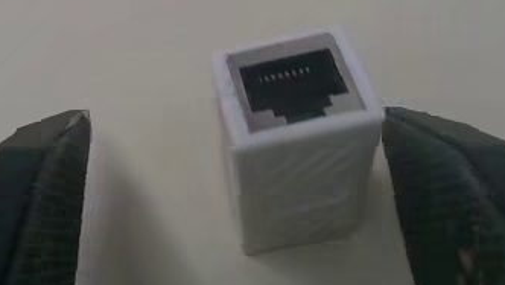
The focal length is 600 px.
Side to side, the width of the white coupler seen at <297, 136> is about 0.9 in.
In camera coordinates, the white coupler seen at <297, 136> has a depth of 3.3 in.
